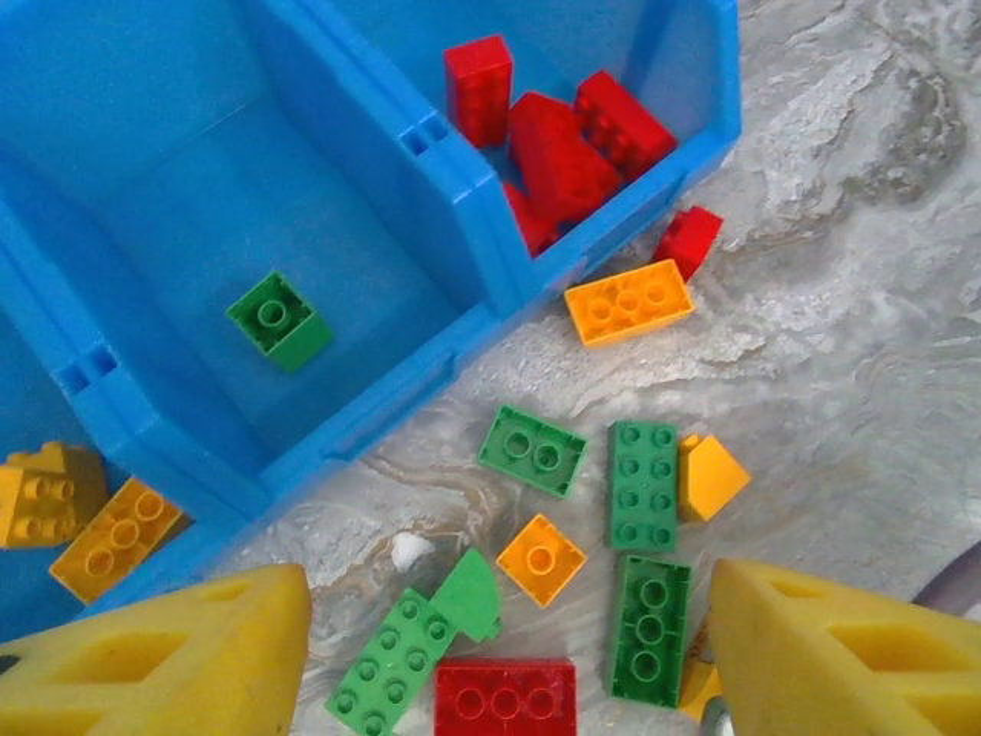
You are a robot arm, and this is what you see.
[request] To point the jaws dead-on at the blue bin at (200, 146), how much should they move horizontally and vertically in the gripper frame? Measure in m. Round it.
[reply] 0.19 m left, 0.04 m up
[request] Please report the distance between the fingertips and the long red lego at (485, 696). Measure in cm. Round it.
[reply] 21 cm
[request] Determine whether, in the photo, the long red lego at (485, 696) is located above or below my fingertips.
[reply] below
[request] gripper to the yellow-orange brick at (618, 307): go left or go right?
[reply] right
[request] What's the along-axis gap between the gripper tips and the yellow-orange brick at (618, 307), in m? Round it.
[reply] 0.24 m
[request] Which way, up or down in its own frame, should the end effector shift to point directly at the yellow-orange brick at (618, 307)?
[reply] down
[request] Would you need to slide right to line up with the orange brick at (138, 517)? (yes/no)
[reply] no
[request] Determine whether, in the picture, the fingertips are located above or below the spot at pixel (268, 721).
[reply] above
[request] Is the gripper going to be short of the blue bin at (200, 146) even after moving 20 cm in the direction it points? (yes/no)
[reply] yes
